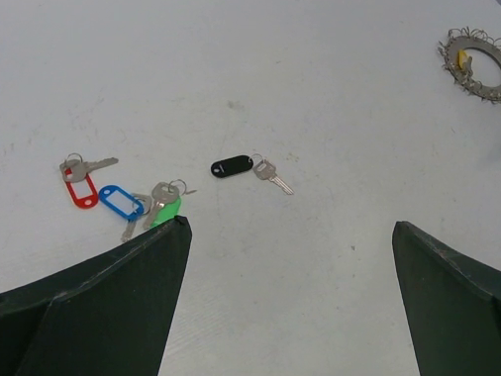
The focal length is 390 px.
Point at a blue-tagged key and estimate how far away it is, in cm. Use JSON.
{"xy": [117, 200], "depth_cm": 38.1}
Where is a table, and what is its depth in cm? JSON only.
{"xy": [315, 32], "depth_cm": 58.1}
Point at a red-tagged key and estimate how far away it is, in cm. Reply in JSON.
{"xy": [79, 185], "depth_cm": 38.0}
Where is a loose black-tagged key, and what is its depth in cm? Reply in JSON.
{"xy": [246, 169], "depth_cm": 43.6}
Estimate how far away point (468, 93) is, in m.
0.612
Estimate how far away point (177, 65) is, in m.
0.482
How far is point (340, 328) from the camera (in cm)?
38.6
